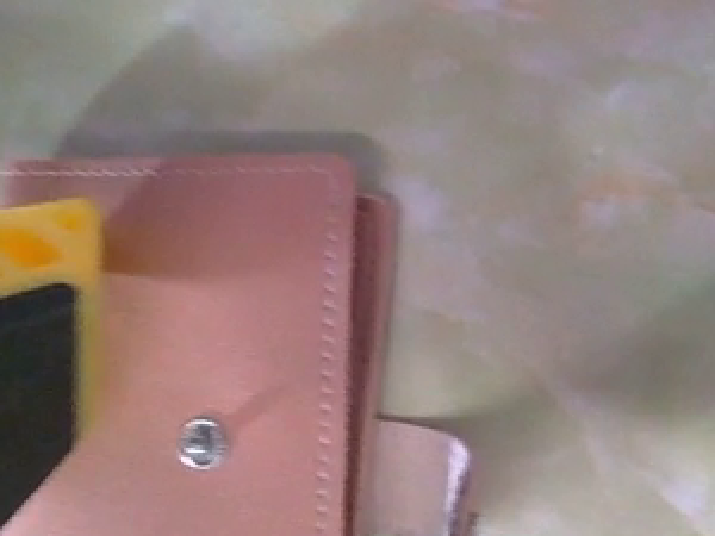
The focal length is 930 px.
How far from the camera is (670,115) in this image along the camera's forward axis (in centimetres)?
15.5

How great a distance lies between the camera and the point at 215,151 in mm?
183

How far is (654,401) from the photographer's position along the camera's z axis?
0.515ft

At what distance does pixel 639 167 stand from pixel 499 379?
0.147 feet

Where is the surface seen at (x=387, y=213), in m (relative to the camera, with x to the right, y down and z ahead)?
(0.006, -0.010, 0.172)

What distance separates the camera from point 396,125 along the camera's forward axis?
6.73 inches

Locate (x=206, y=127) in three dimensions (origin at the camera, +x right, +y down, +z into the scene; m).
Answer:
(-0.029, -0.027, 0.184)

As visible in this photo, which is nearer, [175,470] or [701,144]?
[701,144]

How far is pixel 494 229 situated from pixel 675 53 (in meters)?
0.043

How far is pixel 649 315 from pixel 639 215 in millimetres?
17

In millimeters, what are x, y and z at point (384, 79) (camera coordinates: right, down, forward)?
(5, -35, 171)

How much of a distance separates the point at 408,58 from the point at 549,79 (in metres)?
0.026

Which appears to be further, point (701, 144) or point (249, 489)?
point (249, 489)

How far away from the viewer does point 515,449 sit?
16.5 cm

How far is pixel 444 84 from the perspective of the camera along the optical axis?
0.168m

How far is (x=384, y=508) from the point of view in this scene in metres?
0.171

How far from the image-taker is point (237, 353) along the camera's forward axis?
175mm

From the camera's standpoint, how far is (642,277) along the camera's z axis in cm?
15.7

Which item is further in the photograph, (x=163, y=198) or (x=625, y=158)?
(x=163, y=198)

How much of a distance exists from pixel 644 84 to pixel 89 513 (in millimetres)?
132

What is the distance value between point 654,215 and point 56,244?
0.100 metres
